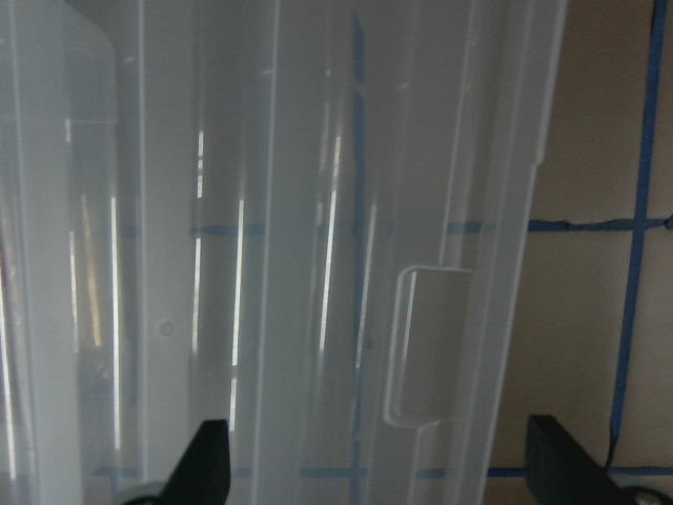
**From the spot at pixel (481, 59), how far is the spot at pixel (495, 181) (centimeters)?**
Around 9.9 cm.

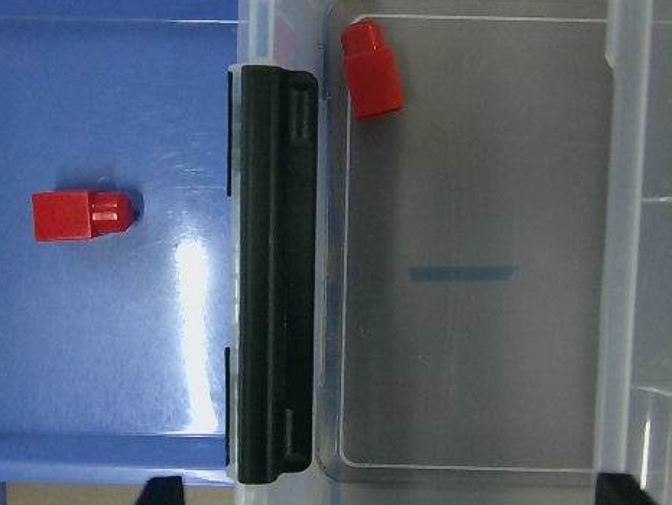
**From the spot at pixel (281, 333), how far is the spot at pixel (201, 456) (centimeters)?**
Around 21.2 cm.

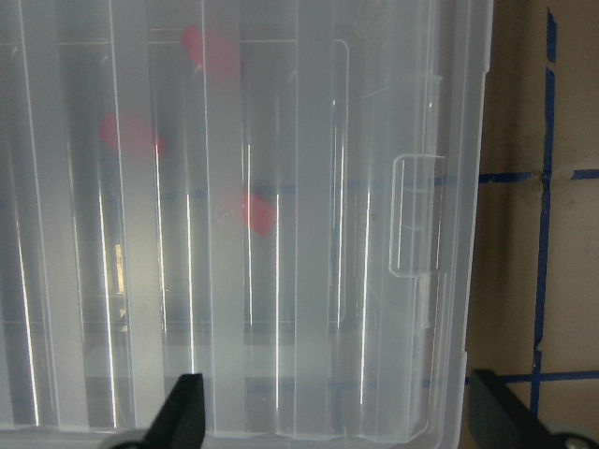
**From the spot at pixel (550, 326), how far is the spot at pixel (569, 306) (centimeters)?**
Around 3.2 cm.

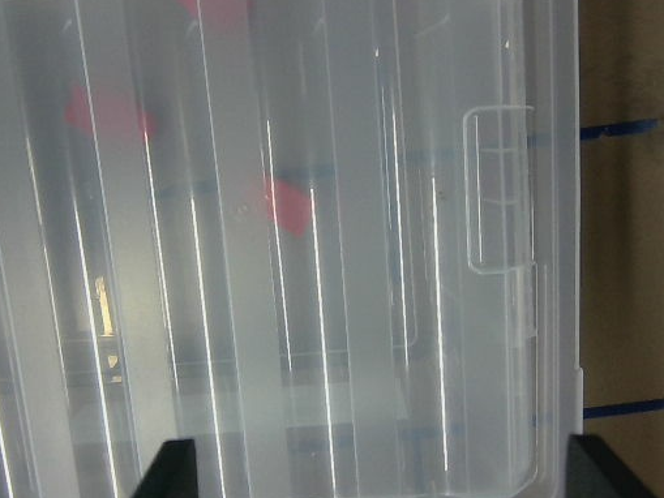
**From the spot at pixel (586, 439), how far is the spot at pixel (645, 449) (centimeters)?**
Around 46.5 cm.

